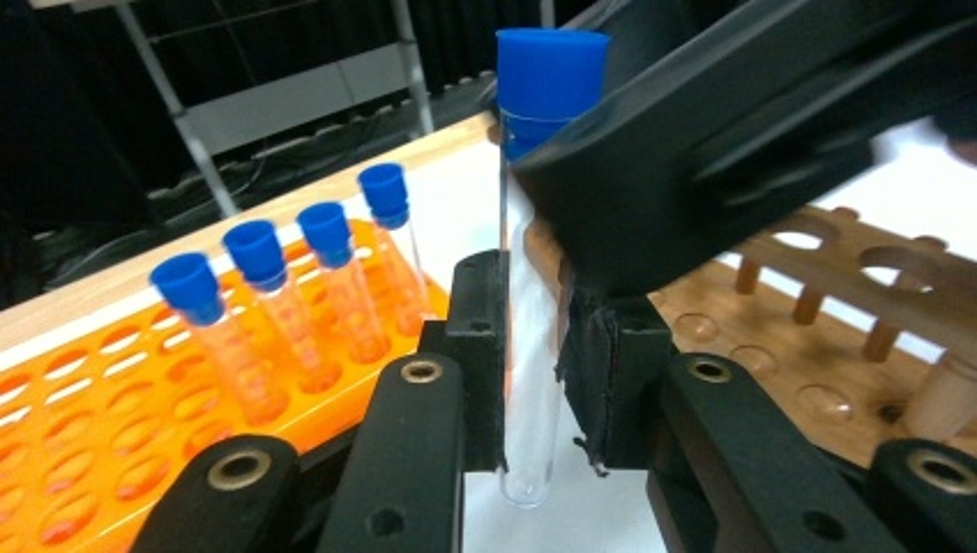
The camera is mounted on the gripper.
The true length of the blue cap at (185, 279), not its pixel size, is 2.2 cm.
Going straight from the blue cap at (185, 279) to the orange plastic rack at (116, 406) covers 10.3 cm.
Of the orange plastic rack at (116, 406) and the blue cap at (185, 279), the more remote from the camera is the orange plastic rack.
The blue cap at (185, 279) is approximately 1.4 cm in width.
